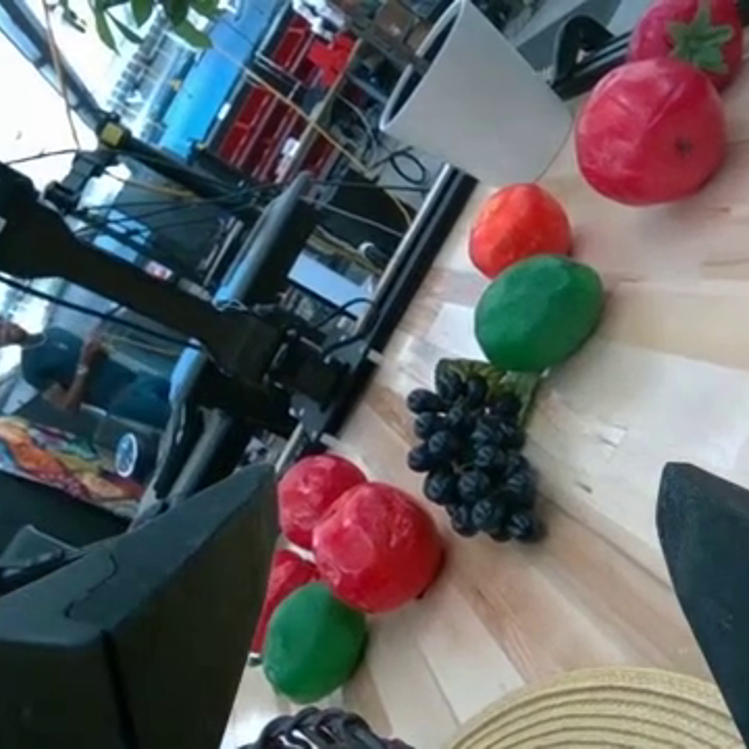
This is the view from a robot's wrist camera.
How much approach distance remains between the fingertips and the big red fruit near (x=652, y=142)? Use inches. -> 11.4 inches
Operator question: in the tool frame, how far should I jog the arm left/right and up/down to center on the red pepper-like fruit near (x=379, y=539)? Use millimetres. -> left: 29 millimetres; down: 183 millimetres
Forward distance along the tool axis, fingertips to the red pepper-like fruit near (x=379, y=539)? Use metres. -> 0.261 metres
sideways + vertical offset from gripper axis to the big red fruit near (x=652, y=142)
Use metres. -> right: 0.120 metres; up: 0.049 metres
